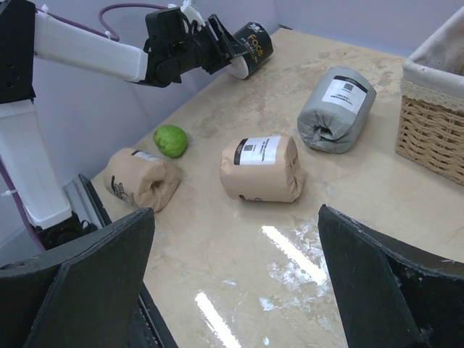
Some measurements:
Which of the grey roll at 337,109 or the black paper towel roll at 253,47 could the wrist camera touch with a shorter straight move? the grey roll
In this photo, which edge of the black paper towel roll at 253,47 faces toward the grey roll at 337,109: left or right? right
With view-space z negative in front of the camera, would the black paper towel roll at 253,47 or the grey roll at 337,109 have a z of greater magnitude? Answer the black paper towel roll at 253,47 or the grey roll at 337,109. the black paper towel roll
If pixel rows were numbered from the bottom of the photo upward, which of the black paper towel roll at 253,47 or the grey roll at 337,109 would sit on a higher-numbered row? the black paper towel roll
